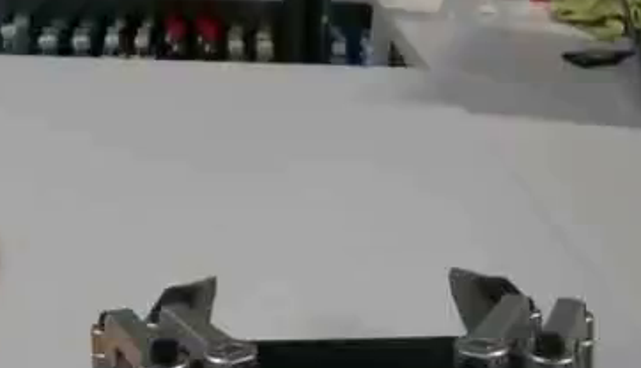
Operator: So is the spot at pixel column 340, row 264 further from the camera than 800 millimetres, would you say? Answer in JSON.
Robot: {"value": false}
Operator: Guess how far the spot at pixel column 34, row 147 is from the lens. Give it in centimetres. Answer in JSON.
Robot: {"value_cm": 47.4}
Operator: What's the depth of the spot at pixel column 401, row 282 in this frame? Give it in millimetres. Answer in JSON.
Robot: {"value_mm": 360}
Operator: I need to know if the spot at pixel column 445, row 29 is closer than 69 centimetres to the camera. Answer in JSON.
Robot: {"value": false}
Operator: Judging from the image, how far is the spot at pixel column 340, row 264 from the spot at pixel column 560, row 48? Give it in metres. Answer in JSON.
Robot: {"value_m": 0.616}
